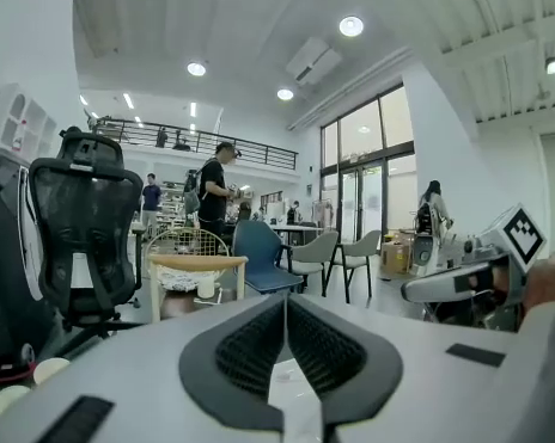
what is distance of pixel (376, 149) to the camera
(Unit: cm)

The depth is 417.0cm.

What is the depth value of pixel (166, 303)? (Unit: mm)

The camera is 746mm from pixel (166, 303).

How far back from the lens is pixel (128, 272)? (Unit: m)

Around 0.751m.

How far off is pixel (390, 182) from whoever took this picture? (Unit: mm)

It's about 3906mm away.

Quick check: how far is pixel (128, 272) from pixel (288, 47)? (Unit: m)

5.862m or so.

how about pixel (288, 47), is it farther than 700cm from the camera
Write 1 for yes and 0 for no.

0

